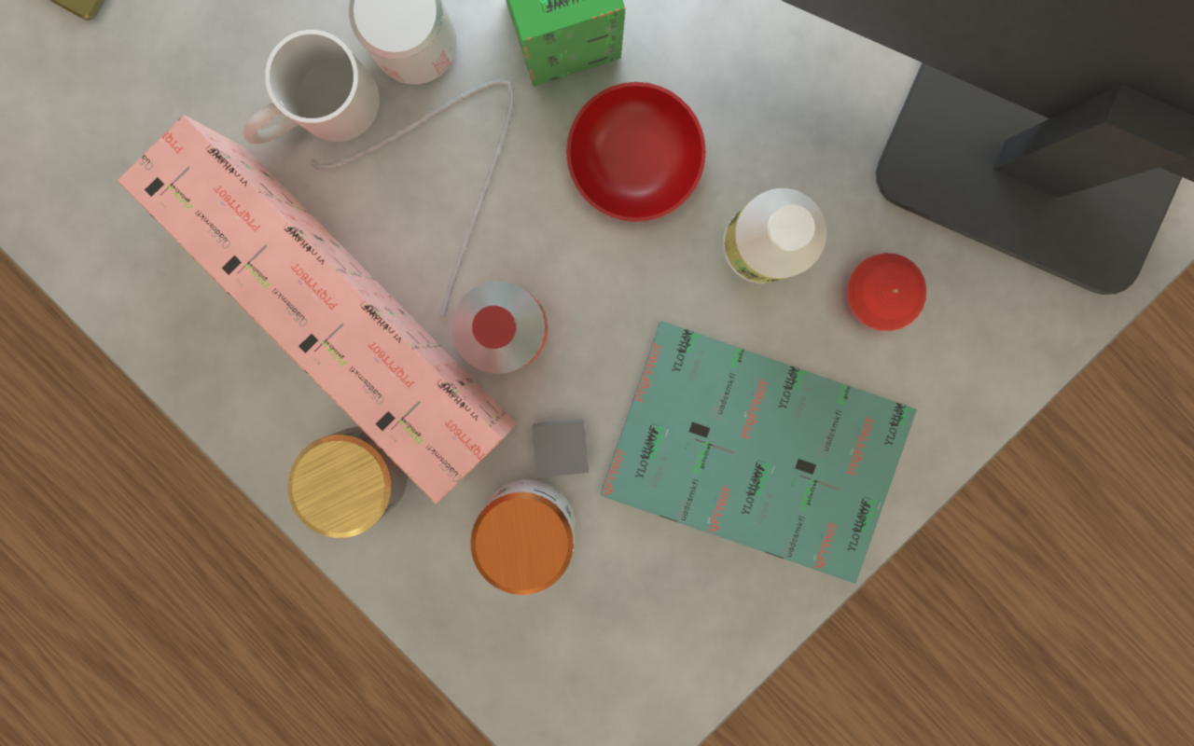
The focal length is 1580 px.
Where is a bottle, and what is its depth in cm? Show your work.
Location: (499, 327)
Edge pixels: (456, 306), (541, 349)
Span in the image = sqrt((541 - 456)^2 + (349 - 306)^2) = 95 px
True span ≈ 6.8 cm
Depth = focal length * true span / span in the image = 1580 * 6.8 / 95 = 113.1 cm
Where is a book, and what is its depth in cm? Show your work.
Location: (757, 451)
Edge pixels: (630, 407), (885, 496)
Span in the image = sqrt((885 - 630)^2 + (496 - 407)^2) = 270 px
True span ≈ 20.9 cm
Depth = focal length * true span / span in the image = 1580 * 20.9 / 270 = 122.3 cm
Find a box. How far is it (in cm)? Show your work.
Location: (318, 304)
Edge pixels: (158, 141), (476, 463)
Span in the image = sqrt((476 - 158)^2 + (463 - 141)^2) = 453 px
True span ≈ 30.0 cm
Depth = focal length * true span / span in the image = 1580 * 30.0 / 453 = 104.6 cm
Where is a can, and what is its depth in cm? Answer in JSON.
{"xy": [406, 36], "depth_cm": 110.9}
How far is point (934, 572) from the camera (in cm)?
201.8
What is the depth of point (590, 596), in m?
1.240
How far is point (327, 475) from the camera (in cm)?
112.8
